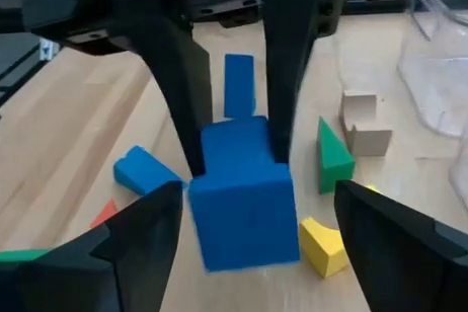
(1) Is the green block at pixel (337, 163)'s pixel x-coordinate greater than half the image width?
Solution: Yes.
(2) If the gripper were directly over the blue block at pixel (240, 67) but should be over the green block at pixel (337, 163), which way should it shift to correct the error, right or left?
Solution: Right.
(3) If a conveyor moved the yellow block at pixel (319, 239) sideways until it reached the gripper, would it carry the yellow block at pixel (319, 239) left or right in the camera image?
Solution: Left.
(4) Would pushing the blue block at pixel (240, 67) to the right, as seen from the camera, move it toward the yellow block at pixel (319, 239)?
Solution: Yes.
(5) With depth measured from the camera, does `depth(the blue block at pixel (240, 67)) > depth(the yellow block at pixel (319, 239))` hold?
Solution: Yes.
